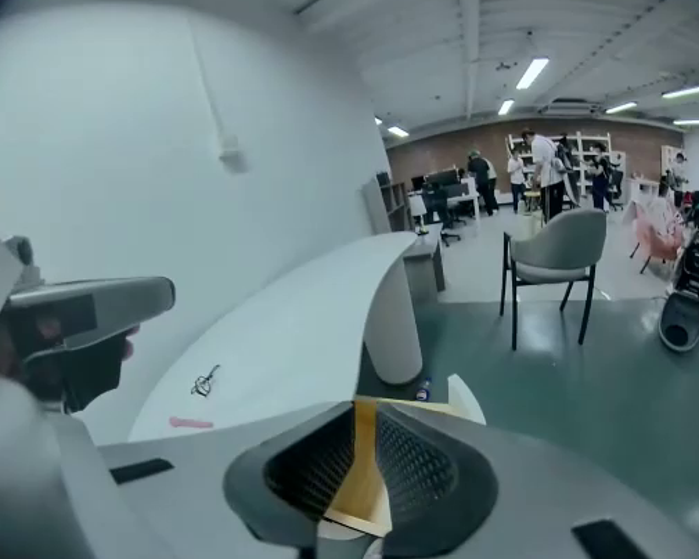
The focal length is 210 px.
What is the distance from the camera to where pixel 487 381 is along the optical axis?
0.86 m

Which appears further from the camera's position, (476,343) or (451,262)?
(451,262)

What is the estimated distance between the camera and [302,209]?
1072 millimetres

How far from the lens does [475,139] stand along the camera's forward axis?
425.2 cm

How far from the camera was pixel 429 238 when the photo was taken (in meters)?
1.83

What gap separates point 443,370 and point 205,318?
3.790 ft

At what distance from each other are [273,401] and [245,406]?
2.11 inches

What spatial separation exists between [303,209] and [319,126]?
0.63m

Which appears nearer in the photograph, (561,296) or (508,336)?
(508,336)

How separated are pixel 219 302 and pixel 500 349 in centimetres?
141.5

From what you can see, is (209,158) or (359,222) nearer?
(209,158)

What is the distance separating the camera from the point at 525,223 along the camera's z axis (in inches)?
106.97

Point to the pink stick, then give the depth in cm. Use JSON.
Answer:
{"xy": [188, 424], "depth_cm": 26.9}

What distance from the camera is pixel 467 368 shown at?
98.6cm

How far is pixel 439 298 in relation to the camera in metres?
2.03

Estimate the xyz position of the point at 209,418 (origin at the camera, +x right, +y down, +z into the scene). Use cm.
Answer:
(-23.8, 22.4, 27.3)

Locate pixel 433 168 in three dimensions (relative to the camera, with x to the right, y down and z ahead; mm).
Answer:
(2114, -2912, 4884)

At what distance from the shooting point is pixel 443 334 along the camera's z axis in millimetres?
1296
